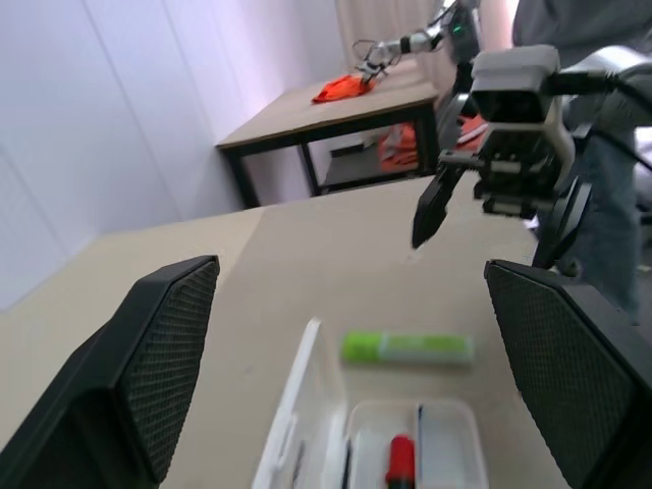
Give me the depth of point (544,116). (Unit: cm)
25.0 centimeters
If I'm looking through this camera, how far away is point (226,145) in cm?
124.5 centimeters
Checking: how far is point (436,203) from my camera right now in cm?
30.8 centimeters
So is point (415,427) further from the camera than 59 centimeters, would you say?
no
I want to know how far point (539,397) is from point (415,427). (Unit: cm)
22.0 centimeters
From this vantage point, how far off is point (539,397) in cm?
7.9 centimeters
